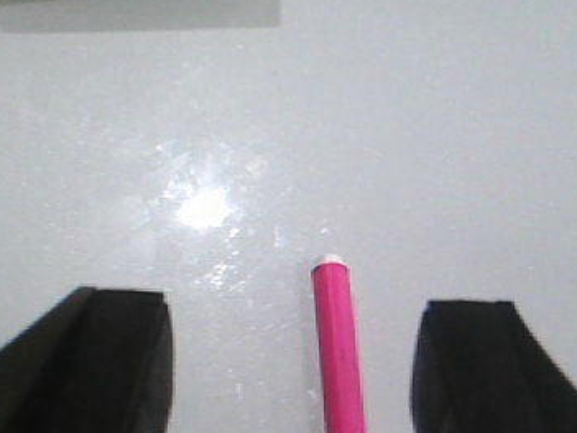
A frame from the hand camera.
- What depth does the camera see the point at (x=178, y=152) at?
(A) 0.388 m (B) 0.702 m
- (A)
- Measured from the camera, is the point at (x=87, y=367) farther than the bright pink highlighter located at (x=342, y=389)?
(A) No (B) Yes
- (A)
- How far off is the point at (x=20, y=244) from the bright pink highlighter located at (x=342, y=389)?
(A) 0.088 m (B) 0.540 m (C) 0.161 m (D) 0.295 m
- (C)
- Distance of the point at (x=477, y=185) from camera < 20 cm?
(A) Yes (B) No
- (B)
